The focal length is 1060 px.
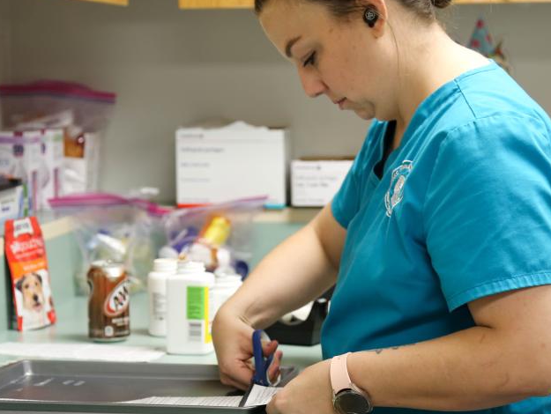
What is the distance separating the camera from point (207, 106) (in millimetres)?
2787

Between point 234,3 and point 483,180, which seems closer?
point 483,180

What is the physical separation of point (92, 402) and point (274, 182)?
3.77 feet

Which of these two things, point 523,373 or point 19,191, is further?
point 19,191

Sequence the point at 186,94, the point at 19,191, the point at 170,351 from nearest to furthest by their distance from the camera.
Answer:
the point at 170,351 < the point at 19,191 < the point at 186,94

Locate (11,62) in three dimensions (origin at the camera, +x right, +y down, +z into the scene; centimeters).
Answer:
(-70, -39, 281)

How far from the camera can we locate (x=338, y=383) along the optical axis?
137 centimetres

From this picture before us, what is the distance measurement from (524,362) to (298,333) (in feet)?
2.61

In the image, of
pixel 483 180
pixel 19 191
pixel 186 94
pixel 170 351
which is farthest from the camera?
pixel 186 94

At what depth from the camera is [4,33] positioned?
277cm

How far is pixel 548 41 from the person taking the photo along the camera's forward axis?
2.62 metres

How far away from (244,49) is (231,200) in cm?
43

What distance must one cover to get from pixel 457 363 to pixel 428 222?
173 millimetres

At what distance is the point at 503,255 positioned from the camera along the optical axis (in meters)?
1.22

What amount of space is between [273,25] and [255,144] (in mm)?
1097

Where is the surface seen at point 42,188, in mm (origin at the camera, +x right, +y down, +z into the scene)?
(-548, -45, 2485)

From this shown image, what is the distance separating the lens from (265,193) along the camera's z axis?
258cm

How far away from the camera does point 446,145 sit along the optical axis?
128cm

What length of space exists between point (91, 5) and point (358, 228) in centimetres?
152

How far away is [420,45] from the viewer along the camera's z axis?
1420 mm

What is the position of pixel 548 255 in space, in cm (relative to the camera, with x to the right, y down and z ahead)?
(32, 6, 123)

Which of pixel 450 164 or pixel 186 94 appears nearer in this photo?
pixel 450 164

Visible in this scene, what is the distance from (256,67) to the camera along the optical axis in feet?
9.06
